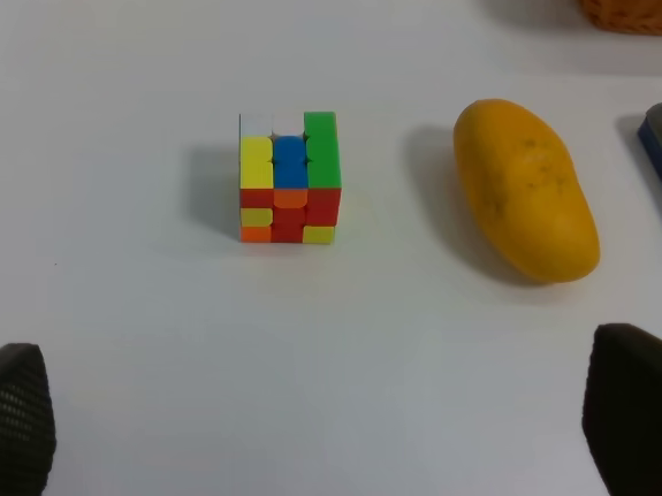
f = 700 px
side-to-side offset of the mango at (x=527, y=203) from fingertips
Right: 11.0 centimeters.

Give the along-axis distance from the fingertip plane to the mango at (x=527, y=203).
Around 19.8 centimeters.

